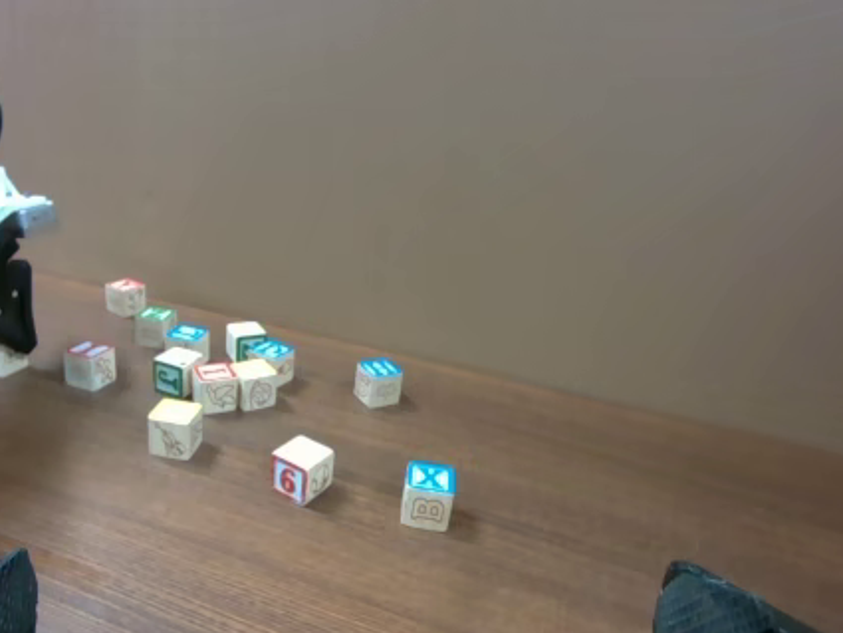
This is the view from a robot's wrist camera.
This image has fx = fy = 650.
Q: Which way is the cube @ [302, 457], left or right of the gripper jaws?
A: left
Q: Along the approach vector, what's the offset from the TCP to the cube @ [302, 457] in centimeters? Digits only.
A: 27.7
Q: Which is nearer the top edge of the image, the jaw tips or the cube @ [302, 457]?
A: the cube @ [302, 457]
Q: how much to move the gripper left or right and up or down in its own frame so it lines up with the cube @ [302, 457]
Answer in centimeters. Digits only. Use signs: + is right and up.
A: (-3.0, -16.0)
